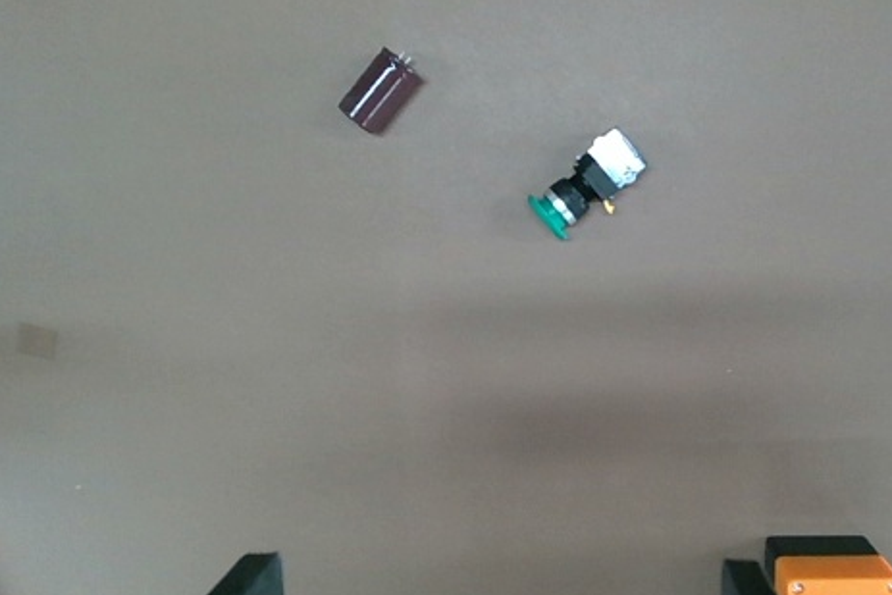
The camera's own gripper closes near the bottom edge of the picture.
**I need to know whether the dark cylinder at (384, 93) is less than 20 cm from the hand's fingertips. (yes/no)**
no

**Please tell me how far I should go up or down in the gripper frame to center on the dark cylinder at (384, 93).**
The up/down offset of the dark cylinder at (384, 93) from the tool axis, in the gripper's frame, is 0.159 m up.

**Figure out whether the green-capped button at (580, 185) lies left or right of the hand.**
Should be right.

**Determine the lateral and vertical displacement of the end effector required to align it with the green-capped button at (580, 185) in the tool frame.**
You'd move 0.029 m to the right and 0.099 m up.

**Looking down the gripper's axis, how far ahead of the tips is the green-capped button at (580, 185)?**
Estimated 0.347 m.

